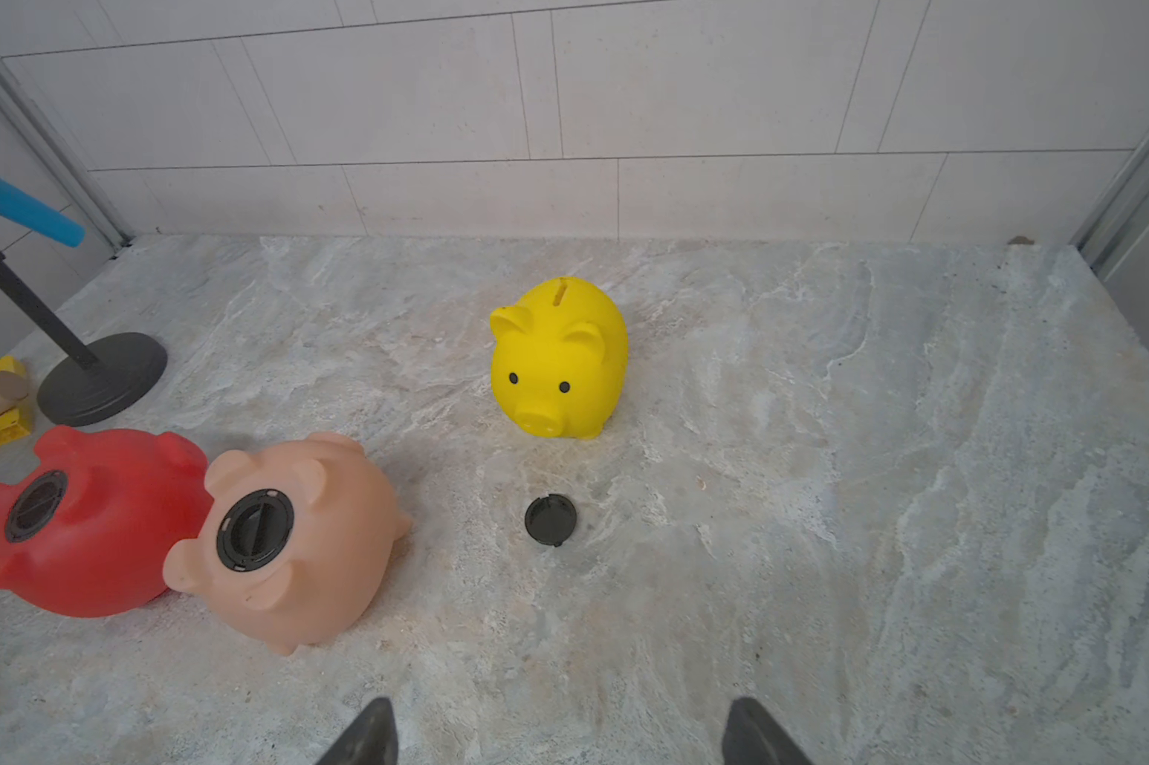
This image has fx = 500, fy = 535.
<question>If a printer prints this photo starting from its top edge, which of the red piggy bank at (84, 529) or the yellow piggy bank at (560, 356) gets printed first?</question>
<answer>the yellow piggy bank</answer>
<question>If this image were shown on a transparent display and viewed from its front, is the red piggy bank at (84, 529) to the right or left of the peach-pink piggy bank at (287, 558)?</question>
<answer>left</answer>
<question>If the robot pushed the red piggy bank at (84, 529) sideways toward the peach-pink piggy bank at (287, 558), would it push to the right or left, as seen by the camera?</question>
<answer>right</answer>
